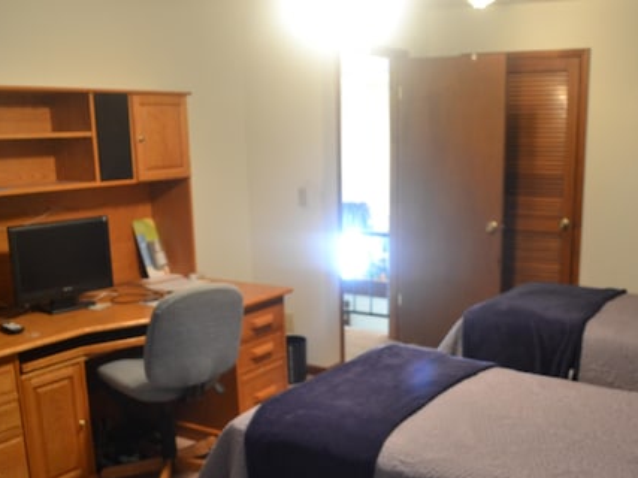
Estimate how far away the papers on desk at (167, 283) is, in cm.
392.6
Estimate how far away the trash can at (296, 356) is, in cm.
466.0
